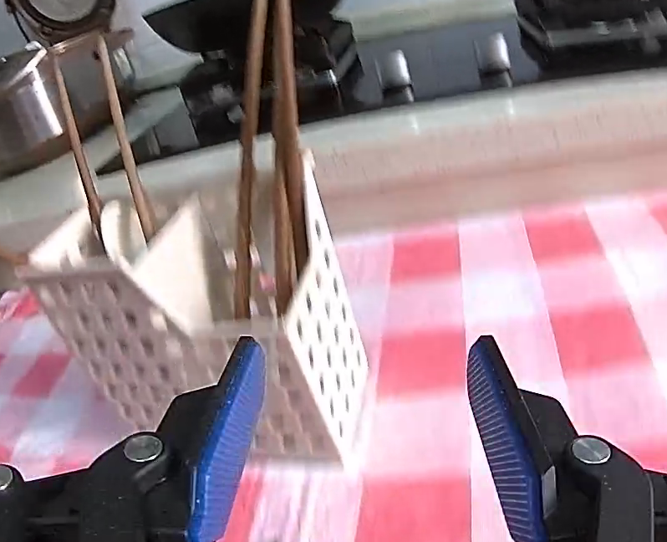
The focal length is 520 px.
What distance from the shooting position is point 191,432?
8.8 cm

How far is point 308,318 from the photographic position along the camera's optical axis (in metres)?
0.236

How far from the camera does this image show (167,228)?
256 mm

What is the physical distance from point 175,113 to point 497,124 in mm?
500

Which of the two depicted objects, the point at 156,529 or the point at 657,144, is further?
the point at 657,144

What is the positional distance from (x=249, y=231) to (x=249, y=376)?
0.163 m

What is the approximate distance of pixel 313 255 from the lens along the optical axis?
250 mm

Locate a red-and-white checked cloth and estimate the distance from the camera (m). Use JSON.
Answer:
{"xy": [654, 342], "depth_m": 0.274}

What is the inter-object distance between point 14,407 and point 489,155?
46.9 cm

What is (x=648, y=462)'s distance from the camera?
0.214 metres

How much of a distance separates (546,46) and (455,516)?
53.3 centimetres

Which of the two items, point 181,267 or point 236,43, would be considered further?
point 236,43

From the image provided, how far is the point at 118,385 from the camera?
27.8cm

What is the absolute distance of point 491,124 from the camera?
0.382 meters

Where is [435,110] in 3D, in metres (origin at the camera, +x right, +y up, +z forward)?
(0.091, 0.142, 0.438)

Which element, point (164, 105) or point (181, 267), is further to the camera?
point (164, 105)

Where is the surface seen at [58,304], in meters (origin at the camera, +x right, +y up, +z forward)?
(-0.146, -0.020, 0.246)

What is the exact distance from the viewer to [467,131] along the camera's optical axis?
1.274ft
